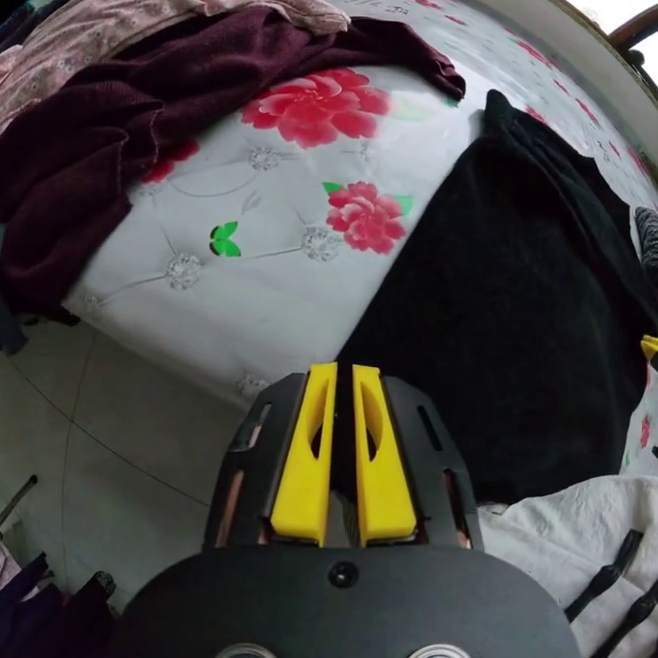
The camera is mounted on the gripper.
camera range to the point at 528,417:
20.5 cm
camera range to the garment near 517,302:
22.4 cm
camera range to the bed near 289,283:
20.8 cm
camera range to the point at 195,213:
20.9 cm
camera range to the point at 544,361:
21.6 cm
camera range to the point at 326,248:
21.8 cm
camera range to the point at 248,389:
20.1 cm
